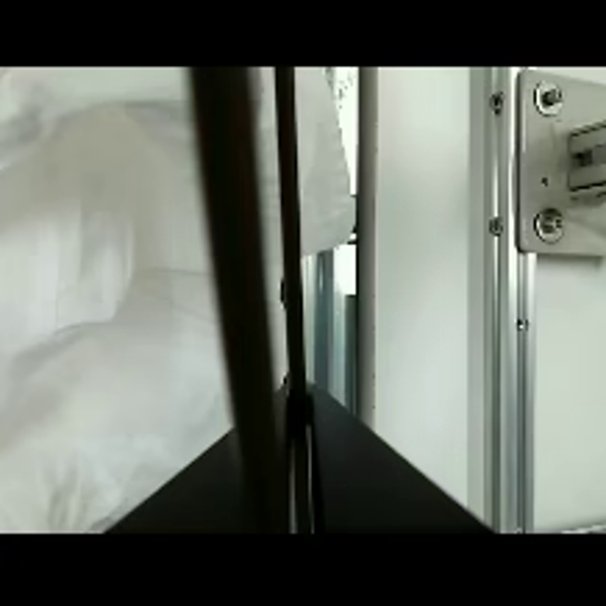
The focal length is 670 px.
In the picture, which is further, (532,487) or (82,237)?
(532,487)

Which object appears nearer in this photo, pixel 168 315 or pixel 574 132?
pixel 168 315

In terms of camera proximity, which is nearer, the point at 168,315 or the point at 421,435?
the point at 168,315

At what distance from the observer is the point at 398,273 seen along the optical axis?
347mm

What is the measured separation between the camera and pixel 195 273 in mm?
249

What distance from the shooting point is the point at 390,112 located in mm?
344

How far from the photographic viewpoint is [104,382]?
0.757 feet

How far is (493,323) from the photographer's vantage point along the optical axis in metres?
0.368

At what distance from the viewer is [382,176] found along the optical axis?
1.123 ft

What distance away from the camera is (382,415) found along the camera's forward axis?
0.342 meters

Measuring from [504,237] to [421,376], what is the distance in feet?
0.282

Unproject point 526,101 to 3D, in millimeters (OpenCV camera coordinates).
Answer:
(115, -104, 349)

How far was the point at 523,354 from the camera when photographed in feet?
1.229

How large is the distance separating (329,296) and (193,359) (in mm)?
100

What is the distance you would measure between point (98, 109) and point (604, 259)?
0.296m

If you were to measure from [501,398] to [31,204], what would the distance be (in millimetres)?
261

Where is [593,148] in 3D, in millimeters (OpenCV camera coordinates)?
(146, -78, 341)

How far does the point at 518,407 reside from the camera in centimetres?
37.5

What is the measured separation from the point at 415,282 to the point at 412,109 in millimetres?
90

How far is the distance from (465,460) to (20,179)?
26.2 cm

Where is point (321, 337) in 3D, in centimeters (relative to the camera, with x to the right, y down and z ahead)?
(0.9, 1.7, 32.6)
